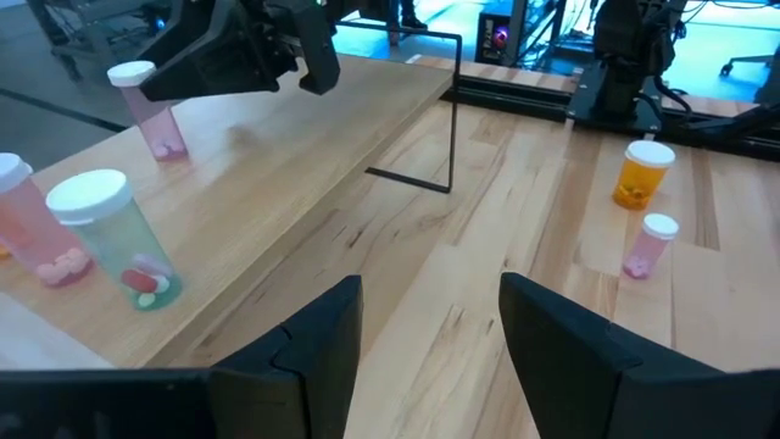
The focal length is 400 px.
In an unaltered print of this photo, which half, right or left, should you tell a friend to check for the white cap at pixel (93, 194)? Left.
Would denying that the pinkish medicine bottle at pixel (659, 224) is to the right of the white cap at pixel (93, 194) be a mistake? Yes.
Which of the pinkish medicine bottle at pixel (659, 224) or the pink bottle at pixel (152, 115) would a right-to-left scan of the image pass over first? The pinkish medicine bottle.
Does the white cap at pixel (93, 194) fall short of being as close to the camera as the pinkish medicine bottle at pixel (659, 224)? No.
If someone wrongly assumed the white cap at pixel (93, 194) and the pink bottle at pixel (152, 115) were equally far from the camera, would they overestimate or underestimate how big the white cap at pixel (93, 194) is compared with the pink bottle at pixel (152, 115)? Overestimate.
